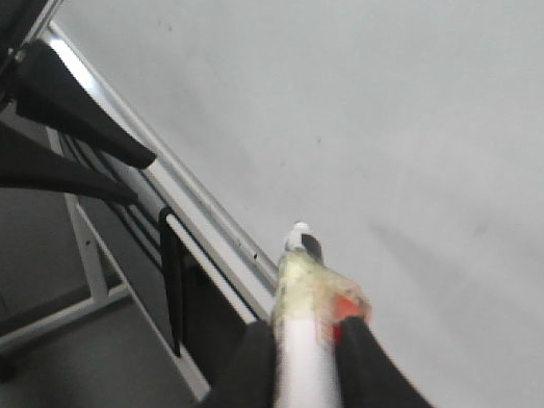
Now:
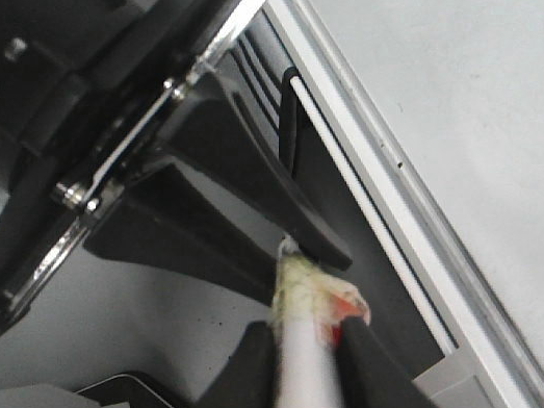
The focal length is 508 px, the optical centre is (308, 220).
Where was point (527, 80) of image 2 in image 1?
[310, 155]
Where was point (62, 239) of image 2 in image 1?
moved
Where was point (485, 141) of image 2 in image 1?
[301, 210]
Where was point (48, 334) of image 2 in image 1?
out of view
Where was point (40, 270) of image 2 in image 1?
moved
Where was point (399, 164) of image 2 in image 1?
[255, 256]
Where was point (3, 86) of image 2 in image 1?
out of view
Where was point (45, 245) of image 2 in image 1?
moved
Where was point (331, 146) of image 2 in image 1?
[206, 265]
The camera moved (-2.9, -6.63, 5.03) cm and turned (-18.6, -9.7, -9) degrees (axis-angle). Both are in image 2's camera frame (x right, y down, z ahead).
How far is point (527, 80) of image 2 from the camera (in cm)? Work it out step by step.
Same point in image 1: (310, 155)
Lens distortion: small
Without the rotation = (310, 155) rotated by (18.6, 9.7, 9) degrees = (428, -21)
Shift in y = -21 - 80 = -101 px
Pixels from centre = -21 - 220 = -241 px
Depth = (focal length * move down - pixels from centre * move ahead) / shift = (508 * (-6.63) - (-241) * 5.03) / (-101) = (-3368.04 - (-1212.23)) / (-101) = -2155.81 / (-101) = 21.3 cm
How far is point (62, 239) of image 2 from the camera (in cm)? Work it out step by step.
Same point in image 1: it moved, so can't triangulate
Depth ~ 16.1 cm
